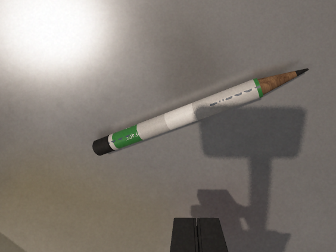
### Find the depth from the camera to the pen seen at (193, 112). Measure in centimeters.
12.8 centimeters

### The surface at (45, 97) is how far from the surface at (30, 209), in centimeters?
12.2 centimeters

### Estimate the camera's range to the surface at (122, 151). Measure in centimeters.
16.2 centimeters

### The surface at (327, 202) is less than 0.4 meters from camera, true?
Yep

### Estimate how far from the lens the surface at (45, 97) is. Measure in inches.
5.6 inches

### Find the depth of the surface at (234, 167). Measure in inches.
6.5 inches

